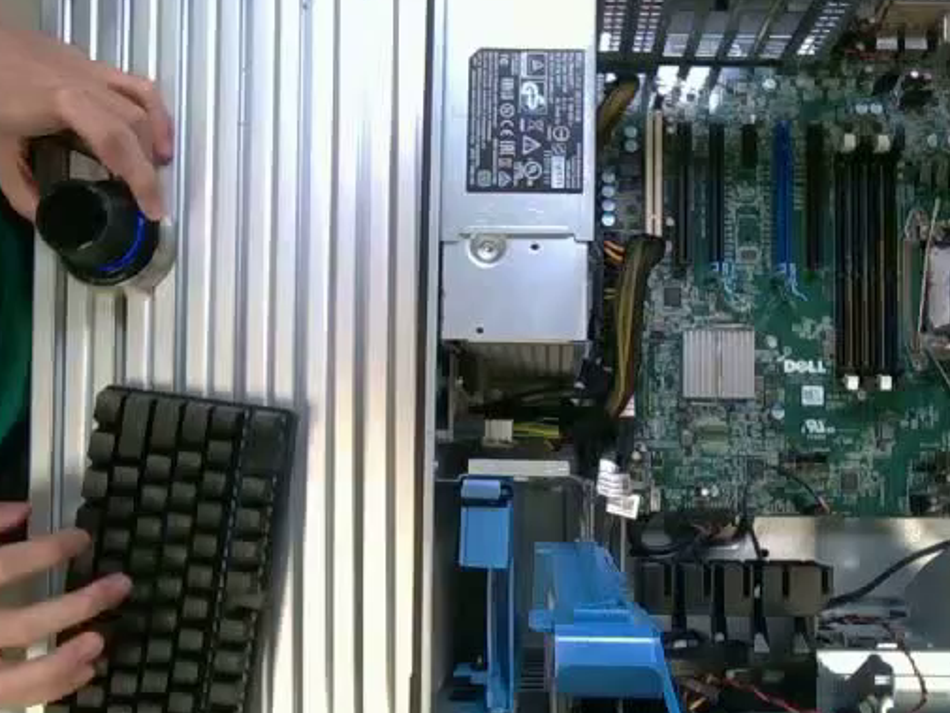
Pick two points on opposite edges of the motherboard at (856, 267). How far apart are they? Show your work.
Real size ~ 28.1 cm
Edge pixels: (852, 64), (862, 514)
Apparent size = sqrt((862 - 852)**2 + (514 - 64)**2) = 450 px
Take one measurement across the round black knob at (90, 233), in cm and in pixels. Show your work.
Real size ~ 5.3 cm
Edge pixels: (63, 257), (132, 199)
Apparent size = sqrt((132 - 63)**2 + (257 - 199)**2) = 90 px
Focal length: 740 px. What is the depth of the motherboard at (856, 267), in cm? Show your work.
Depth = focal length * real size / apparent size = 740 * 28.1 / 450 = 46.2 cm
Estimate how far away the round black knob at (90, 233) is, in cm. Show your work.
Depth = focal length * real size / apparent size = 740 * 5.3 / 90 = 43.6 cm
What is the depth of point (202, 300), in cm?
48.3
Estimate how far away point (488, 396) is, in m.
0.412
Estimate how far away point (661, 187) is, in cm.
45.1
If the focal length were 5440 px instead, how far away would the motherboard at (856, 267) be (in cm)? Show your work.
Depth = focal length * real size / apparent size = 5440 * 28.1 / 450 = 339.7 cm
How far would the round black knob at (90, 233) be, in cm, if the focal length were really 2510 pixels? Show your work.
Depth = focal length * real size / apparent size = 2510 * 5.3 / 90 = 147.8 cm
